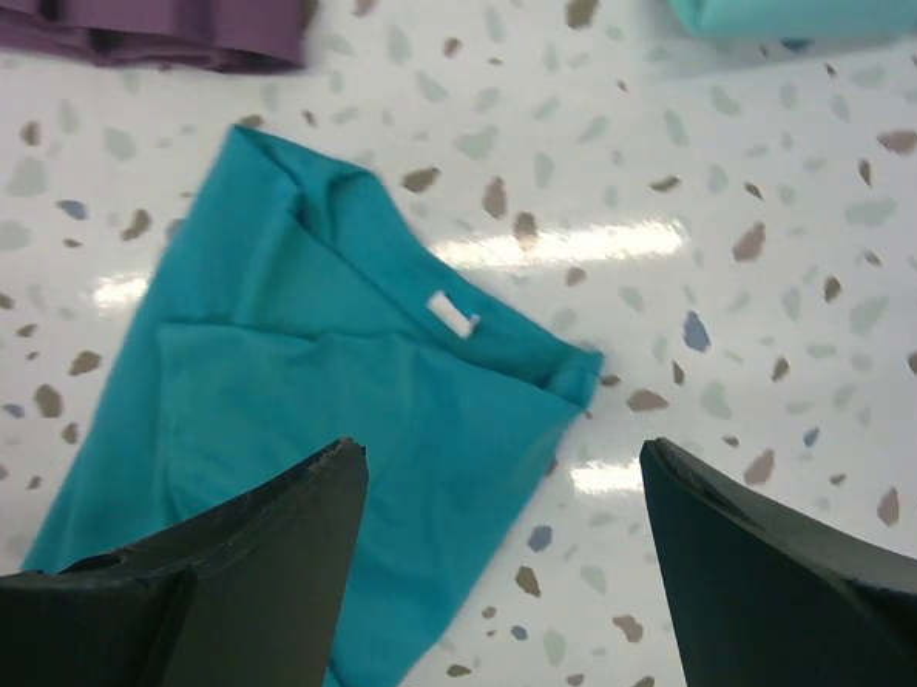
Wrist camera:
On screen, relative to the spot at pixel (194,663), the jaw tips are higher.
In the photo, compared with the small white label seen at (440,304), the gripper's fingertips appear lower.
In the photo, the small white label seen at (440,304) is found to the left of the gripper.
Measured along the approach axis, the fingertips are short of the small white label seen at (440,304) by 149 millimeters.
